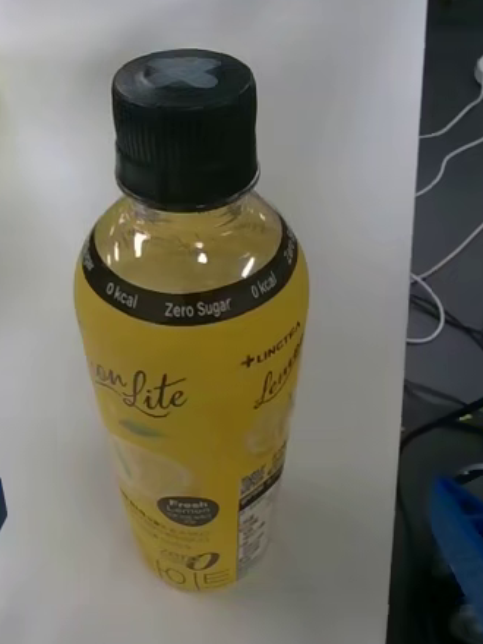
[request] the depth at the cap at pixel x=183, y=125, in inches?
[reply] 4.3 inches
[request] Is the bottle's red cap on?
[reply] The cap is on, but it's black, not red.
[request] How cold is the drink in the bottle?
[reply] I can't tell the drink's temperature from a photo.
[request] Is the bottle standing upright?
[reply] Yes, it's upright.
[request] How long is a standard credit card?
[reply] A standard credit card is about 8.6 cm long.
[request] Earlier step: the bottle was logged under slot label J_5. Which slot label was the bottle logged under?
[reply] Slot label J_5.
